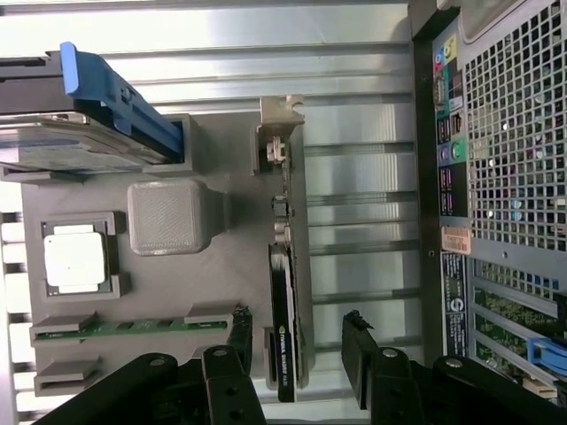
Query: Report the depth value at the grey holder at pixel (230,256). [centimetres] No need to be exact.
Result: The depth of the grey holder at pixel (230,256) is 27cm.
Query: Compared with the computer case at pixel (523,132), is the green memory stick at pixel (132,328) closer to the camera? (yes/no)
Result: no
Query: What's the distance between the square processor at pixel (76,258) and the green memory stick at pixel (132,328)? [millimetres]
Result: distance from the square processor at pixel (76,258) to the green memory stick at pixel (132,328) is roughly 64mm
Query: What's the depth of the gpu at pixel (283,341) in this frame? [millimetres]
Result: The z-distance from the camera to the gpu at pixel (283,341) is 199mm.
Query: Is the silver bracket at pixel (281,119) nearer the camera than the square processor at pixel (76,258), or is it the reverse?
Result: Of the silver bracket at pixel (281,119) and the square processor at pixel (76,258), the shallower in depth is the silver bracket.
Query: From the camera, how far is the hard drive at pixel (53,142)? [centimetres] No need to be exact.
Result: The depth of the hard drive at pixel (53,142) is 15cm.
